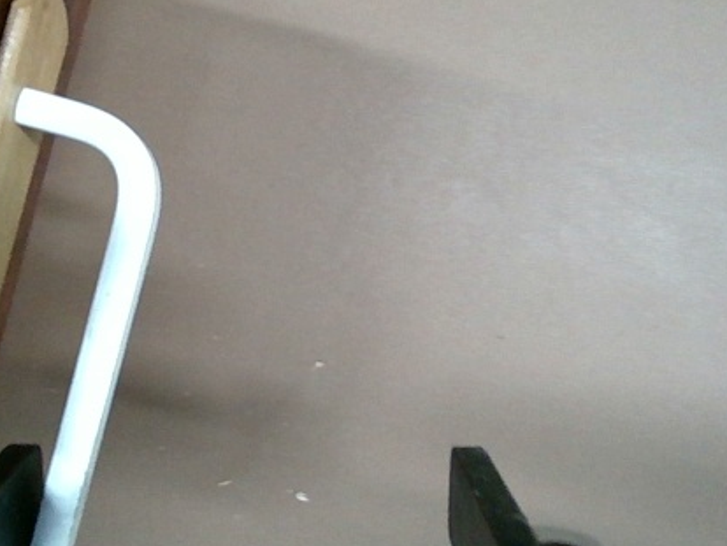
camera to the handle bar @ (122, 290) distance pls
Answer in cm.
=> 12.7 centimeters
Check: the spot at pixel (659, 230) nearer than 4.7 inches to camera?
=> No
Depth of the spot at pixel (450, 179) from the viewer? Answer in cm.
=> 28.6 centimeters
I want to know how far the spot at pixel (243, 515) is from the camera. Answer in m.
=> 0.284 meters
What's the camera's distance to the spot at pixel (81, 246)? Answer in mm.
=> 271 millimeters
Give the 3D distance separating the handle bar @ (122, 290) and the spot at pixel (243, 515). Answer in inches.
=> 7.3 inches
